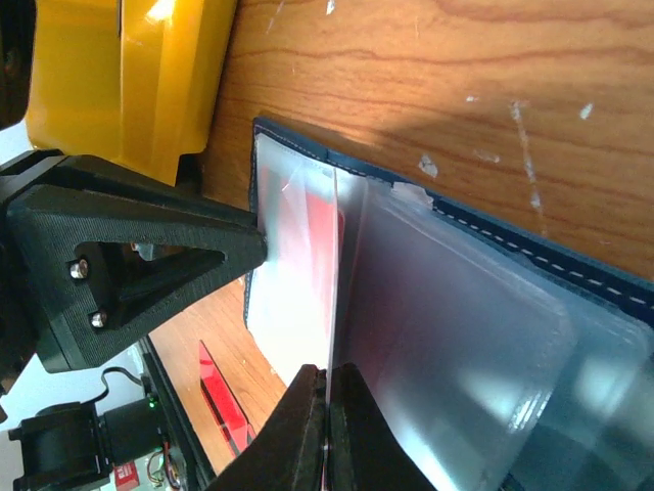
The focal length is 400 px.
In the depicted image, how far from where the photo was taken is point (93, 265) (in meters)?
0.136

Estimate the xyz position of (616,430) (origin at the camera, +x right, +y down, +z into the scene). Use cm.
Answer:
(4.6, 2.9, 6.2)

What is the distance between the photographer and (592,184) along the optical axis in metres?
0.068

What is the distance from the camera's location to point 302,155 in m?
0.127

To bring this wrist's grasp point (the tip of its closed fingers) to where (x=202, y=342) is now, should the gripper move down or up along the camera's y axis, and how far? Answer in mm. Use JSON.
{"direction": "down", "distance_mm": 40}

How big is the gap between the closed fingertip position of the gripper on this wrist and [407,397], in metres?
0.019

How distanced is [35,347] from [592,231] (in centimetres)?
16.7

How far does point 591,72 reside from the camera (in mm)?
65

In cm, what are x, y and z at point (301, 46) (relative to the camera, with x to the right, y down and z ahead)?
(-0.8, -6.5, 13.2)

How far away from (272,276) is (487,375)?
95 millimetres

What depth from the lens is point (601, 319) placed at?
60mm

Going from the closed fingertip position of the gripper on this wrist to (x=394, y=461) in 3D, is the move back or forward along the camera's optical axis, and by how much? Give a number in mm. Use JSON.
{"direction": "back", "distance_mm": 42}

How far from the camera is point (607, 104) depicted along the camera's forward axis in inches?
2.52

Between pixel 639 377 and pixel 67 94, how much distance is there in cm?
25.2

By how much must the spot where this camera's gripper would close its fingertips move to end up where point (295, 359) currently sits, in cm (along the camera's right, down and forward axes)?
(-1.3, 1.0, 5.0)

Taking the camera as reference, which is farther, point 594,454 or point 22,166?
point 22,166

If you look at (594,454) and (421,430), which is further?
(421,430)

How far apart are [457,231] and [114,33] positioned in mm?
265

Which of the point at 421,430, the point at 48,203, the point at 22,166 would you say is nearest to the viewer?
the point at 421,430

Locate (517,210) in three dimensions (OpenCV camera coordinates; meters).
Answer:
(0.038, -0.007, 0.079)

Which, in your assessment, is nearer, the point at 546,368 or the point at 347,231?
the point at 546,368

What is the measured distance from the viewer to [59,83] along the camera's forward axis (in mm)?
208

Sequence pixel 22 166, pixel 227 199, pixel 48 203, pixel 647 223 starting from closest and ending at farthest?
pixel 647 223
pixel 48 203
pixel 22 166
pixel 227 199

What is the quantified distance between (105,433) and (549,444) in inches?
19.10

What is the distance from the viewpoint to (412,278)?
0.303 feet

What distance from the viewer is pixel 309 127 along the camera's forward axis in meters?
0.136

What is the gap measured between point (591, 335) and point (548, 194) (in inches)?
1.04
